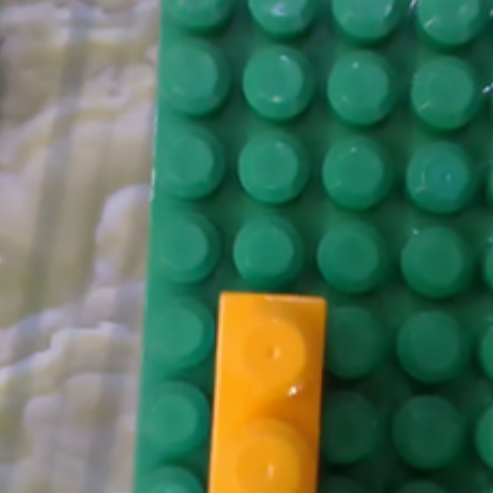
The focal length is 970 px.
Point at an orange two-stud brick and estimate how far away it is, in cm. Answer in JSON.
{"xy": [271, 326], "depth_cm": 26.9}
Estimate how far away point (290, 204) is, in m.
0.364
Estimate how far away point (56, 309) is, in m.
0.417
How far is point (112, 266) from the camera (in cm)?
41.8
